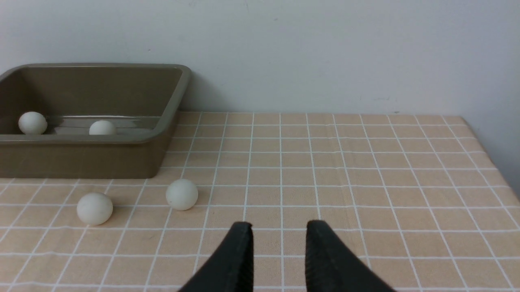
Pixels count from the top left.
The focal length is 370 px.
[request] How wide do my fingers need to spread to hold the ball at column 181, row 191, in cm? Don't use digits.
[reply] four centimetres
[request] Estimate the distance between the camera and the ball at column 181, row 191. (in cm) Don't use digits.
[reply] forty-six centimetres
